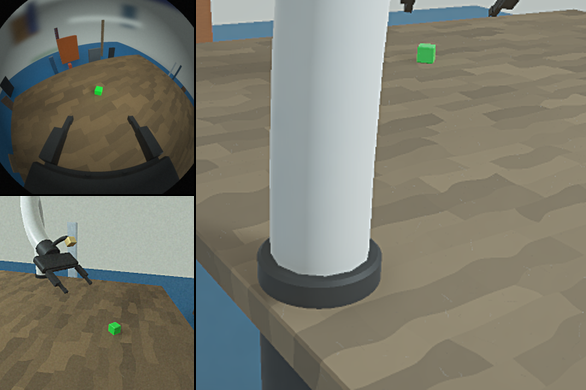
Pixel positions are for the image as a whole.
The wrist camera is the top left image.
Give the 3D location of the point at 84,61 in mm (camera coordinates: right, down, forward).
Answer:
(-410, -1197, 2245)

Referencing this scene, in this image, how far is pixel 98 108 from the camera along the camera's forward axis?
0.880ft

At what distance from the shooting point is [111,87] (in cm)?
32.8

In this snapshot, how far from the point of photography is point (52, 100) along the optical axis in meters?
0.285

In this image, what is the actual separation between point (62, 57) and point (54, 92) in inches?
91.54

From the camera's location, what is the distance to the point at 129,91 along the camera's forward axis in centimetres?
31.7

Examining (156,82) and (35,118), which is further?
(156,82)

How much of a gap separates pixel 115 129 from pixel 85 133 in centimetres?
10.0

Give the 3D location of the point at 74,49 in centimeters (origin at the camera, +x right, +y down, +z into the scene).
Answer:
(-75.7, -157.0, 201.5)

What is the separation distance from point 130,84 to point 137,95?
69mm

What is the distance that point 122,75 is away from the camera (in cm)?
38.5

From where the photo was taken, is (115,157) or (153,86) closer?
(115,157)

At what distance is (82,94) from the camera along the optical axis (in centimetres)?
30.5

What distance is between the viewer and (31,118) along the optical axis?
0.743ft

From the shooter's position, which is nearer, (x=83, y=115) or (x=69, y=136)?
(x=69, y=136)

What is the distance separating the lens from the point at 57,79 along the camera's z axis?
367mm

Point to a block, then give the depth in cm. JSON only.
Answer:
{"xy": [98, 90], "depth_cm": 28.2}

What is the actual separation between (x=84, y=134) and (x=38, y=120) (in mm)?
205
